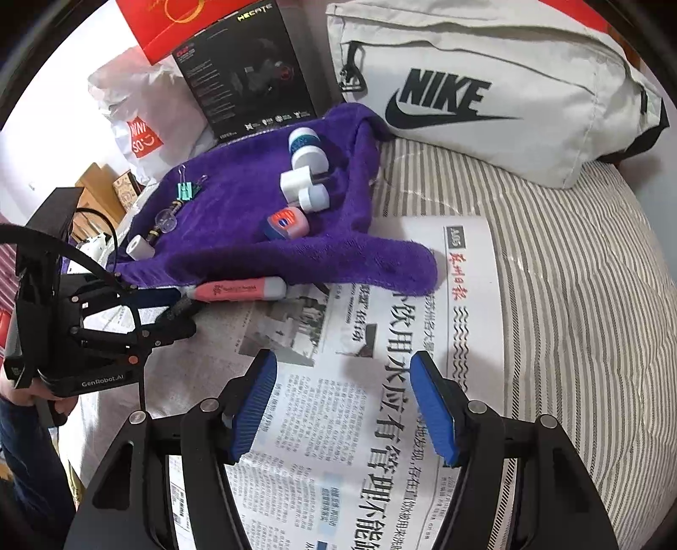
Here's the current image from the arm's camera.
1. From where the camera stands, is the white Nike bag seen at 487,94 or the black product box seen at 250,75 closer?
the white Nike bag
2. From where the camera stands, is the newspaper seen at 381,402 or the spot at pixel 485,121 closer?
the newspaper seen at 381,402
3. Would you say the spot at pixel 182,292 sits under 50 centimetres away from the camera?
yes
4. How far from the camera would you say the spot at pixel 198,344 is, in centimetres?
18.7 centimetres
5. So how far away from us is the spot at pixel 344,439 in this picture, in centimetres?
12.7 centimetres
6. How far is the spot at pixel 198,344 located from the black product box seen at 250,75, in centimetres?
39.3 centimetres
